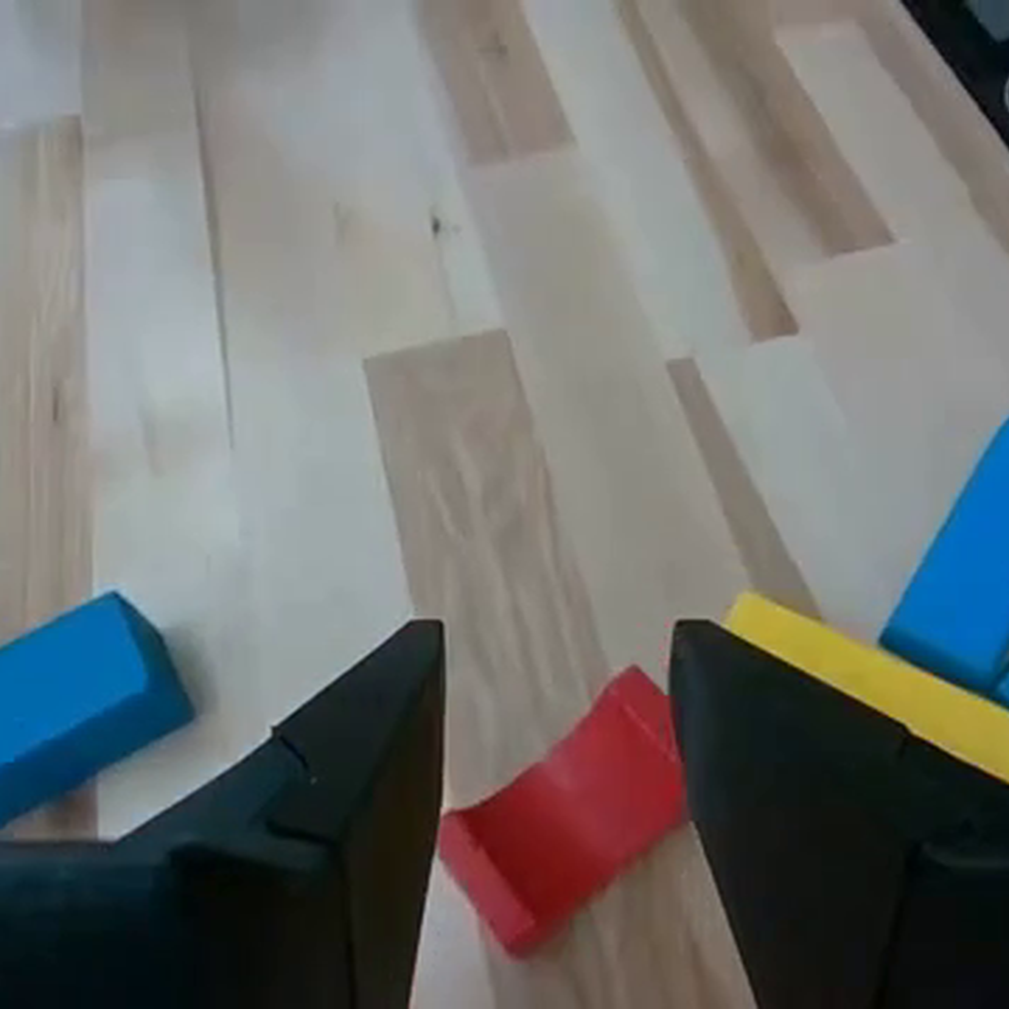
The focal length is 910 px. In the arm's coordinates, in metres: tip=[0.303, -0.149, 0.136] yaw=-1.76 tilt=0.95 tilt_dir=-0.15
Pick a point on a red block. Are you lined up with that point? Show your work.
Red block: at (567, 808)
Spot straight below the gripper: (546, 877)
Offset right in the picture ≈ 0.005 m
Offset up in the picture ≈ 0.015 m
Picture right, in the arm's axes = (cos(yaw), sin(yaw)) = (cos(-1.76), sin(-1.76)) = (-0.188, -0.982)
Picture up, in the arm's axes = (-sin(yaw), cos(yaw)) = (0.982, -0.188)
Move = offset right × picture right + offset up × picture up = 0.005 × (-0.188, -0.982) + 0.015 × (0.982, -0.188) = (0.014, -0.008) m
New position = tip + move = (0.303, -0.149) + (0.014, -0.008) = (0.317, -0.157) m
Distance to move = √(0.014² + (-0.008)²) = 0.016 m
Lined up (within 0.02 m)? 0.016 < 0.02, so yes
